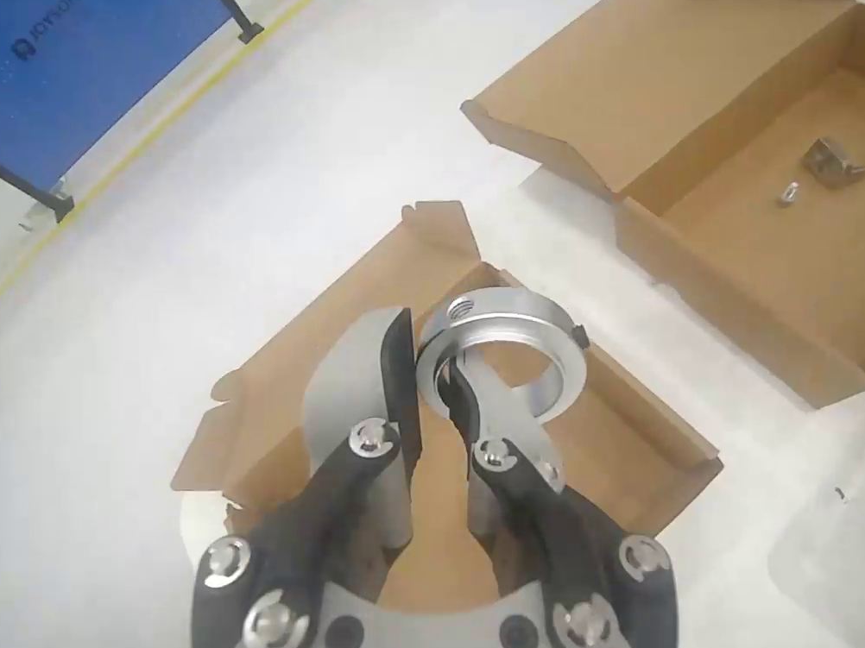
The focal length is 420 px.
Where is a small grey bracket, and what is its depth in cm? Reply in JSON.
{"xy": [826, 159], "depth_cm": 33.9}
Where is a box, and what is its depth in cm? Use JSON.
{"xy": [685, 98], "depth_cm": 36.2}
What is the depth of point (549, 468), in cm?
8.9
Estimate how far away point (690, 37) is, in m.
0.409
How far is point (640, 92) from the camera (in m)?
0.391
